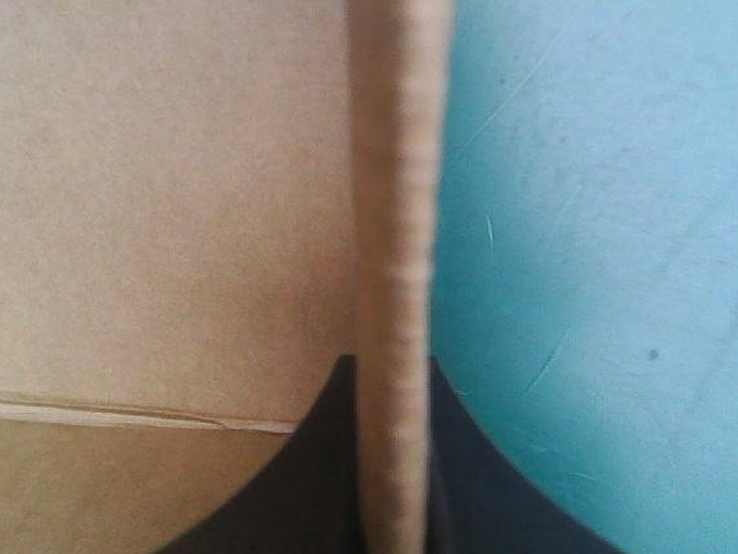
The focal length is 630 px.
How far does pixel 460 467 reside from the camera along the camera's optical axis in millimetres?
83

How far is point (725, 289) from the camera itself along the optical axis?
235 millimetres

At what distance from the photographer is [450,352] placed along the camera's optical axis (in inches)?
10.26

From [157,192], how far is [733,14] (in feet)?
0.674

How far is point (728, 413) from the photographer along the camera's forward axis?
0.790ft

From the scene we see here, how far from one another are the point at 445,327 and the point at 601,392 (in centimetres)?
6.5

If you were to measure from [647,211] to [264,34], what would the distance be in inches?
6.05

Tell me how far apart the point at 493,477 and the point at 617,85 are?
19.5 centimetres

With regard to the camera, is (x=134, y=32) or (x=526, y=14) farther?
(x=526, y=14)

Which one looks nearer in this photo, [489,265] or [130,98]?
[130,98]

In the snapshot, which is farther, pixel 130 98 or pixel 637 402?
pixel 637 402

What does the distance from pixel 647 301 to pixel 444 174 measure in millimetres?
91

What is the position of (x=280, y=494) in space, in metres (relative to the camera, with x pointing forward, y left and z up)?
(0.076, 0.010, -0.025)

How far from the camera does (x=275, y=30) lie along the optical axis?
176 mm

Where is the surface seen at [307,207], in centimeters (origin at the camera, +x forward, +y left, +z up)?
(18.9, 1.8, 2.1)

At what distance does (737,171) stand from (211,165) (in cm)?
18.5

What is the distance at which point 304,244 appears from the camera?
193mm

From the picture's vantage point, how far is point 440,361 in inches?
10.32

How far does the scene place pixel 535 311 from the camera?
25.2 centimetres

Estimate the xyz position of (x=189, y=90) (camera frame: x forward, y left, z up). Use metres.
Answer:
(0.180, 0.051, 0.053)

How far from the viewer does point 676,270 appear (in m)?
0.238
